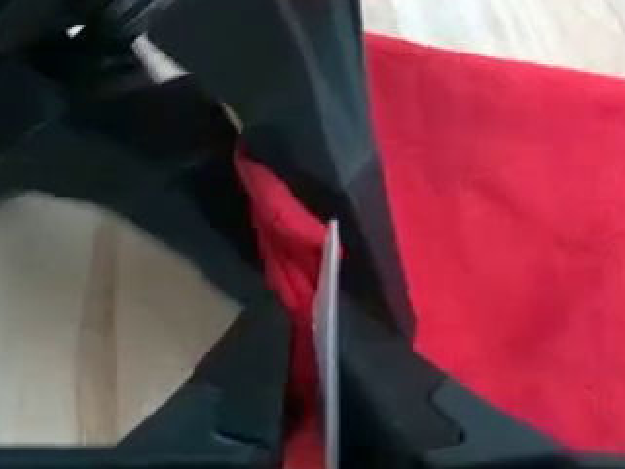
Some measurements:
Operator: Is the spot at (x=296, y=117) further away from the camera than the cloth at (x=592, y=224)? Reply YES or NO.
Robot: NO
